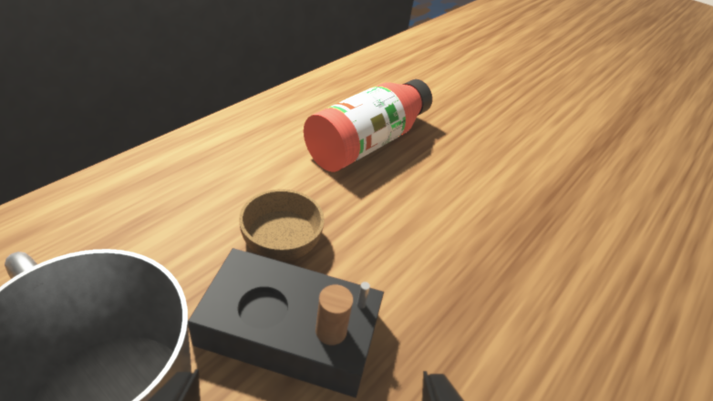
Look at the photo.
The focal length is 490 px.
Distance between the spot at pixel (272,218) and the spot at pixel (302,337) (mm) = 103
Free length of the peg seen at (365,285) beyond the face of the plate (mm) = 17
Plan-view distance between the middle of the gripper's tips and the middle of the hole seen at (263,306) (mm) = 77
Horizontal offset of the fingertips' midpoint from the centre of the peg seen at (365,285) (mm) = 82
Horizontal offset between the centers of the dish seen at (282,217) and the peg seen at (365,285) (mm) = 79
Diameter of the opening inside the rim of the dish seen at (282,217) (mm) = 48
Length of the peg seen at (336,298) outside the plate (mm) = 27
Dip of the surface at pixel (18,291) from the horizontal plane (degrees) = 87
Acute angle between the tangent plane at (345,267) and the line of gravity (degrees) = 90
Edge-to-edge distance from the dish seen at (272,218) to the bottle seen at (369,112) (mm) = 45
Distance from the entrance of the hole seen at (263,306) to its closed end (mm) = 5
